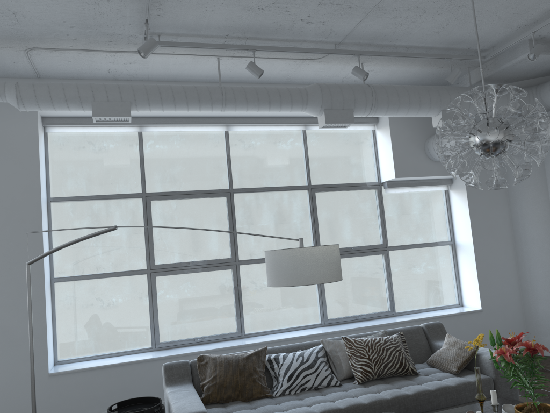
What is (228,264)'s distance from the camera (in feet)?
16.4

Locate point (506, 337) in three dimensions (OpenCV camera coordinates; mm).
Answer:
(2699, 1523, 5548)

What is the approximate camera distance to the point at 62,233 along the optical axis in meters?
15.9

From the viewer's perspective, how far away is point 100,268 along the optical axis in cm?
1666

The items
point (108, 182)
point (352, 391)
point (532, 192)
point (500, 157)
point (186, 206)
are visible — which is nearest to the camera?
point (500, 157)

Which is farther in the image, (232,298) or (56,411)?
(232,298)

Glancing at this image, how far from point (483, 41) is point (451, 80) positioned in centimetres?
45

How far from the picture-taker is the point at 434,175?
5.52 m

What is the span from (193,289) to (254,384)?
54.9 feet

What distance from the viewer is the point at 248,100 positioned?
421cm

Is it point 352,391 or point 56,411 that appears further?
point 56,411

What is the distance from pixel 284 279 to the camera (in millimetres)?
2550

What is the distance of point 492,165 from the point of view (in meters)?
2.32

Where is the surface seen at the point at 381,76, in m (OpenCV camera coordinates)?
(1.15, -1.40, 5.13)

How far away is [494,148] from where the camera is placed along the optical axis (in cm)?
243

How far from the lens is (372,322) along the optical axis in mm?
5242

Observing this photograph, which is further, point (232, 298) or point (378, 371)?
point (232, 298)

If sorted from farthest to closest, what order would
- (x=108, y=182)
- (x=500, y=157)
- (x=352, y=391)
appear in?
(x=108, y=182), (x=352, y=391), (x=500, y=157)

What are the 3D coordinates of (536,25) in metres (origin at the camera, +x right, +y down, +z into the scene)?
(2.30, -1.59, 4.19)

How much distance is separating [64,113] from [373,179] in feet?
78.0

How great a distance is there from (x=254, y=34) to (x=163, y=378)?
280 cm

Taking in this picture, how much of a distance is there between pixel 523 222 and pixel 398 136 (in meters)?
1.83

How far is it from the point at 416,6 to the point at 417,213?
24.1 meters
